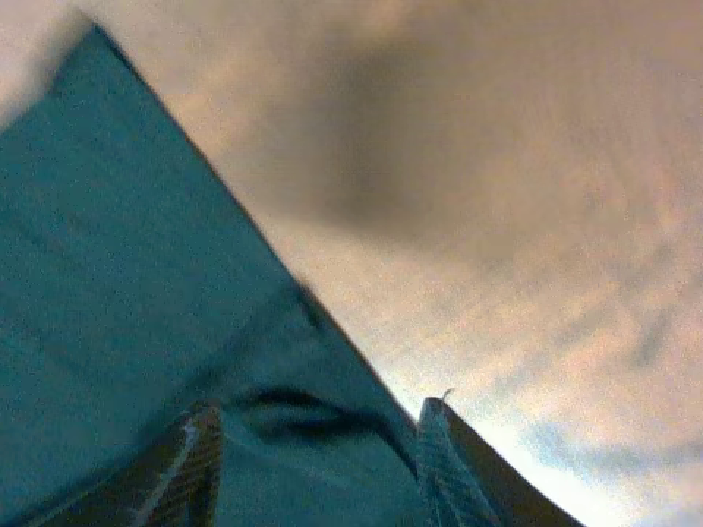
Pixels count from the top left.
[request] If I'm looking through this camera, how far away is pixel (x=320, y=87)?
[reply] 8.8 in
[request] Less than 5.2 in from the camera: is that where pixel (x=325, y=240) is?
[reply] nope
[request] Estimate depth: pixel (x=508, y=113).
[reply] 8.4 in
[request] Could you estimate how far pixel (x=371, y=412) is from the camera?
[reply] 8.4 in
